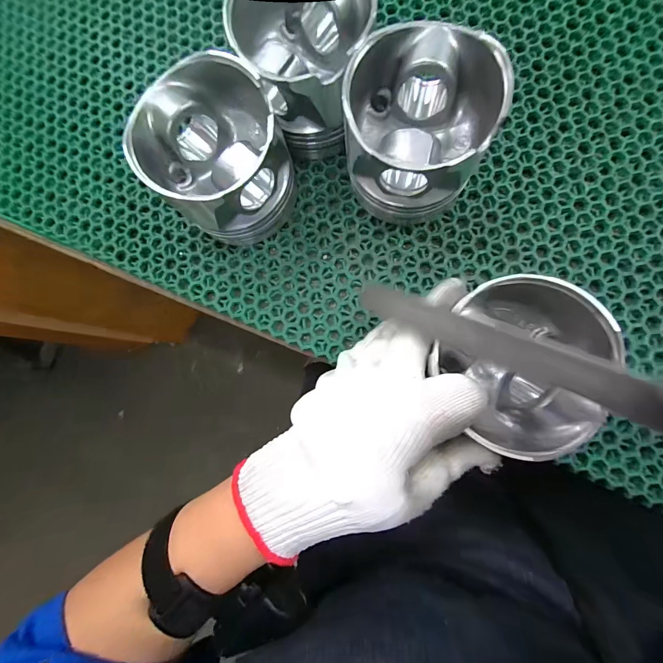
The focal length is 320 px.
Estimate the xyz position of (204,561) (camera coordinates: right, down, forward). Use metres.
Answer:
(-0.074, 0.134, 0.184)

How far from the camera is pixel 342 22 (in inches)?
7.82

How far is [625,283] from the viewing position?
22.1 cm

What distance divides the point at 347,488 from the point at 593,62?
347mm

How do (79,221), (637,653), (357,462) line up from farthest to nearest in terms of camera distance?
(637,653), (79,221), (357,462)

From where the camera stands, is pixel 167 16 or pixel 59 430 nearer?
pixel 167 16

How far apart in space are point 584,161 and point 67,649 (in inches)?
17.66

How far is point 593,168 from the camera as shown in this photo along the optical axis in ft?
0.750

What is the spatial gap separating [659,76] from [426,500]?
0.340m

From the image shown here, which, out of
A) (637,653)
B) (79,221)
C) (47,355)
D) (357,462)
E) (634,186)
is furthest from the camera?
(47,355)

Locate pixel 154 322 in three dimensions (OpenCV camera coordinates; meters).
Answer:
(-0.512, -0.025, 0.915)

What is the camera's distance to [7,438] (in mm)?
1006

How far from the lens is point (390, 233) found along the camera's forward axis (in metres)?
0.240

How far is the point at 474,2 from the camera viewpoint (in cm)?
25.1

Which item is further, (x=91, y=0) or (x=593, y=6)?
(x=91, y=0)

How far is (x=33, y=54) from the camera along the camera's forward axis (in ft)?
0.930

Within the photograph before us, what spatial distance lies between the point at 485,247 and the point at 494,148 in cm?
7.7

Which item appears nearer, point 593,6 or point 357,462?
point 357,462

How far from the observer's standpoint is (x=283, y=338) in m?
0.239

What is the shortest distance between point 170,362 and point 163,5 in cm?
87.7

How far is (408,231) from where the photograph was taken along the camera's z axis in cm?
23.9

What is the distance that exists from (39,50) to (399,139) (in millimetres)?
347

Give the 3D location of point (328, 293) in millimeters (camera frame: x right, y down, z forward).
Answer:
(-2, -29, 240)
